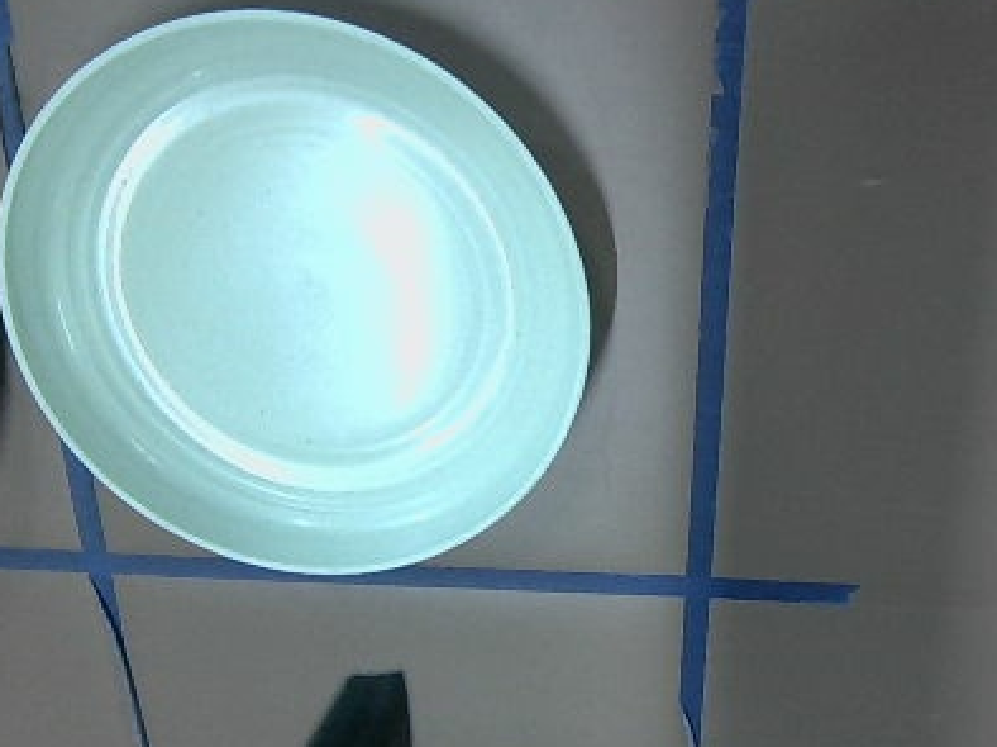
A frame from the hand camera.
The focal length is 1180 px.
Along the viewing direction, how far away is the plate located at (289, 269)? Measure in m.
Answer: 0.405 m, roughly.
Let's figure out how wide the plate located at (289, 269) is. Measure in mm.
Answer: Close to 193 mm.
